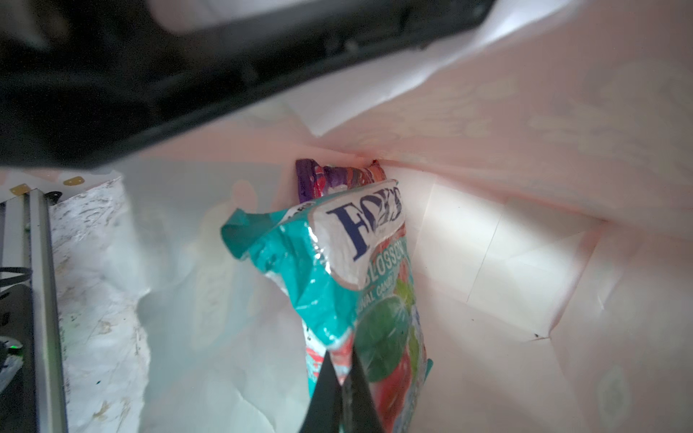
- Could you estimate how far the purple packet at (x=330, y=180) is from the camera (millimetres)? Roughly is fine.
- 165 mm
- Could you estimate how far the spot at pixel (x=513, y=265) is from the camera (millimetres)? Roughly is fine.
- 240 mm
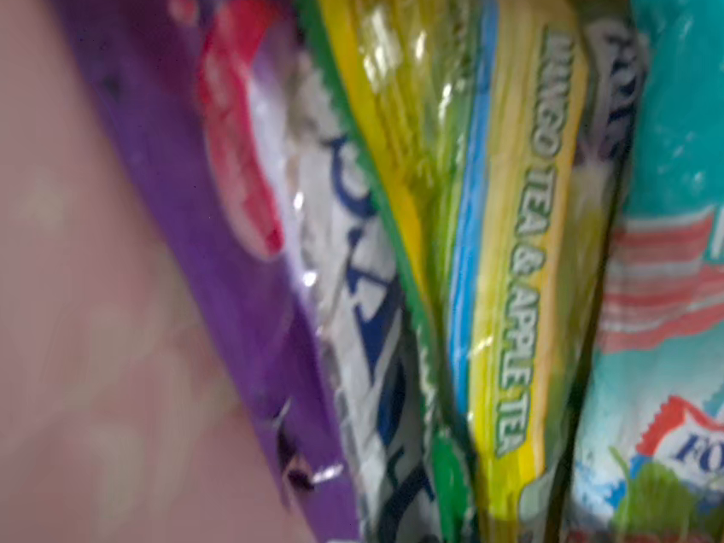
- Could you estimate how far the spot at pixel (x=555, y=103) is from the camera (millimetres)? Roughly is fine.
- 85 mm
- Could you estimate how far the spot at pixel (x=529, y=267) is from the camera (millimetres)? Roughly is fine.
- 90 mm
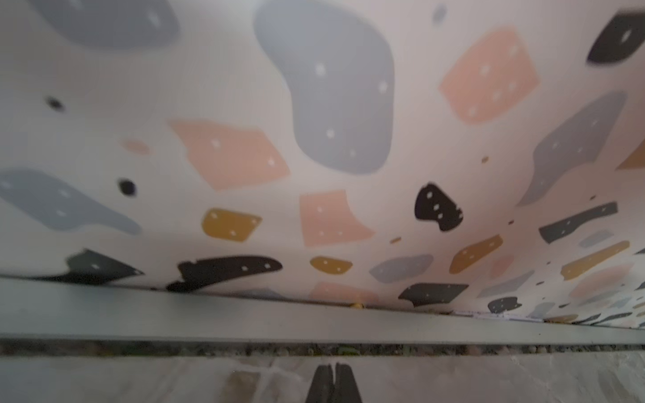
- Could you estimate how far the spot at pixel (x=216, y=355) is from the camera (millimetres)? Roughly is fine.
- 131 mm
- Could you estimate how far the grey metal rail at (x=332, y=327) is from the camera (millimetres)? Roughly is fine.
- 164 mm
